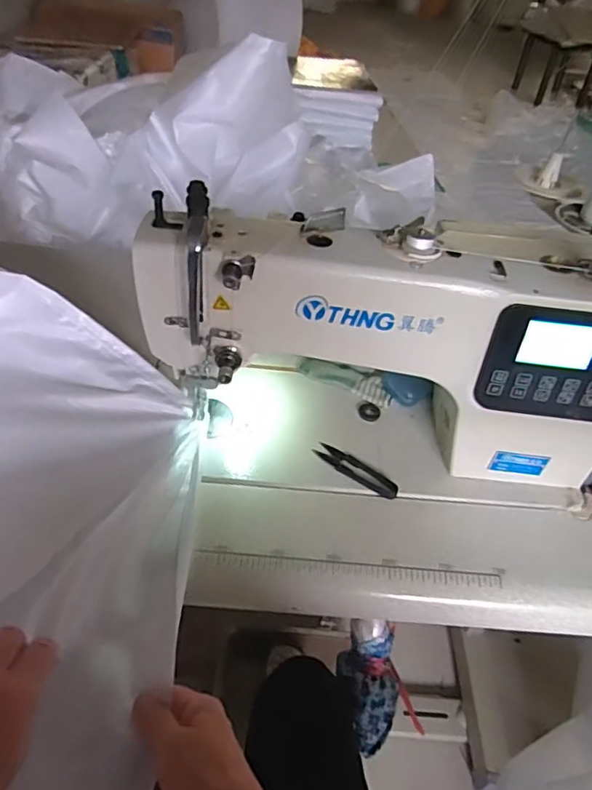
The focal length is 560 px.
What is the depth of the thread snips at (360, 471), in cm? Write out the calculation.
Opposite edges: (314, 449), (396, 498)
Real size ≈ 9.9 cm
Apparent size = √((396 − 314)² + (498 − 449)²) = 96 px
Distance from the camera = focal length × real size ÷ apparent size = 560 × 9.9 ÷ 96 = 57.8 cm
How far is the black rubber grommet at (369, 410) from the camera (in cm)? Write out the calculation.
Opposite edges: (357, 412), (381, 412)
Real size ≈ 2.8 cm
Apparent size = 381 − 357 = 24 px
Distance from the camera = focal length × real size ÷ apparent size = 560 × 2.8 ÷ 24 = 65.3 cm
